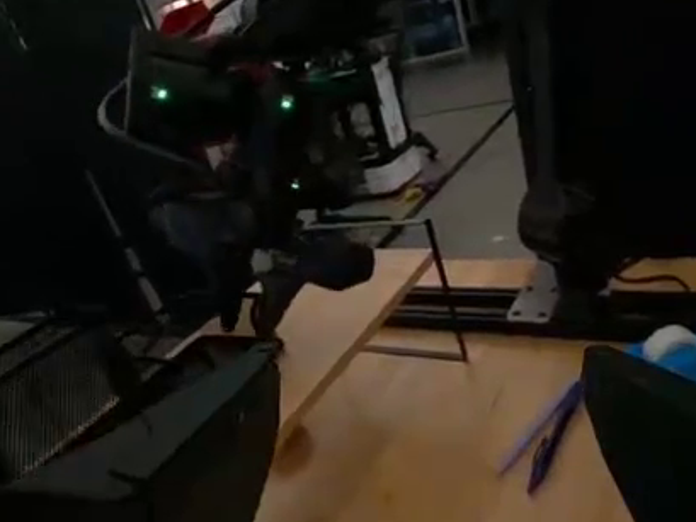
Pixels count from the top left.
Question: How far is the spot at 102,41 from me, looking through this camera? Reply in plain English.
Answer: In this image, the depth of the spot at 102,41 is roughly 177.2 cm.

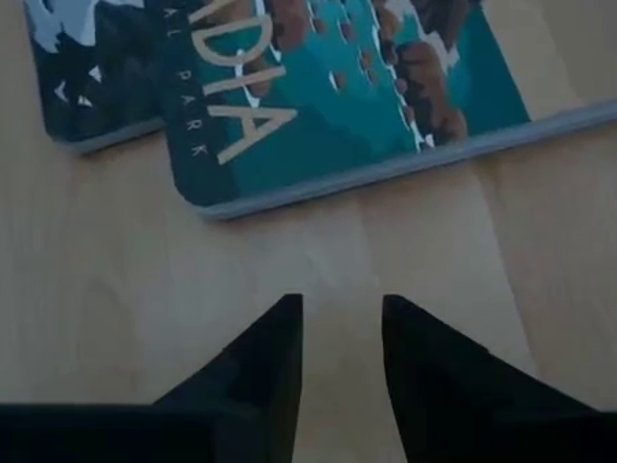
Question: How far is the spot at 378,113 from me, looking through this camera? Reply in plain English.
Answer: In this image, the depth of the spot at 378,113 is roughly 14.2 cm.

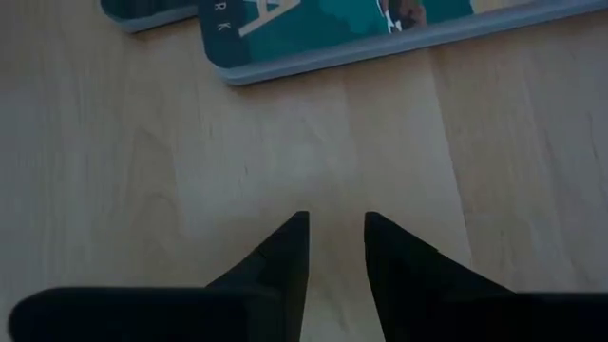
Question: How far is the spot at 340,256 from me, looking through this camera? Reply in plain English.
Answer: In this image, the depth of the spot at 340,256 is roughly 13.8 cm.

